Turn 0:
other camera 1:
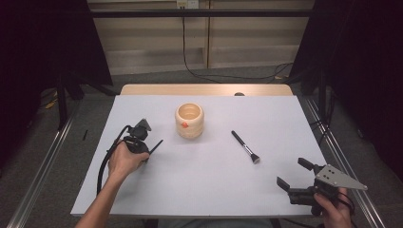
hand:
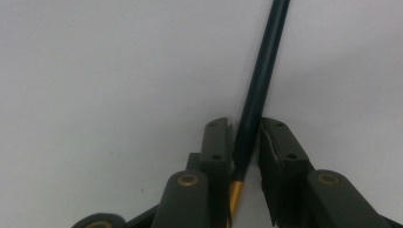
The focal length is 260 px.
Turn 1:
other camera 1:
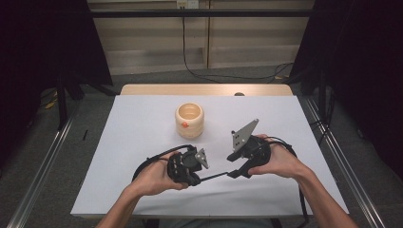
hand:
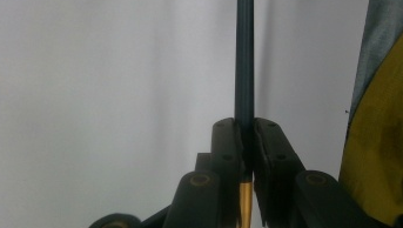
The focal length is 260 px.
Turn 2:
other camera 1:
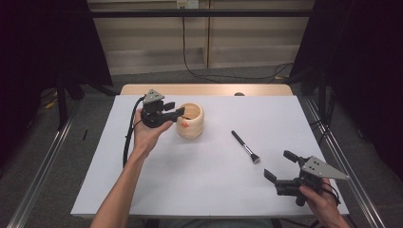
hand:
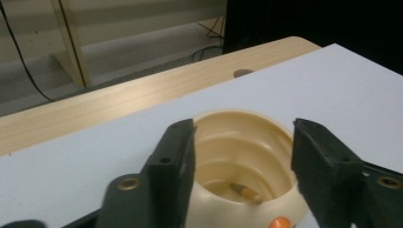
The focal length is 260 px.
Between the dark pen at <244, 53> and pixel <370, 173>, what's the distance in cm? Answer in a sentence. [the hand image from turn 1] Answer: The distance from the dark pen at <244, 53> to pixel <370, 173> is 19.8 centimetres.
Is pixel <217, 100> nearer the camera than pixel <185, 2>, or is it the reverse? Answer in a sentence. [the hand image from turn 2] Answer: For pixel <217, 100> versus pixel <185, 2>, closer to the camera is pixel <217, 100>.
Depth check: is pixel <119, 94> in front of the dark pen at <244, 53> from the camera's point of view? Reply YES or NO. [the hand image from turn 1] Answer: NO
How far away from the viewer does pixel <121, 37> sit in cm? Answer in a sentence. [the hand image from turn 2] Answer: The camera depth at pixel <121, 37> is 143.1 centimetres.
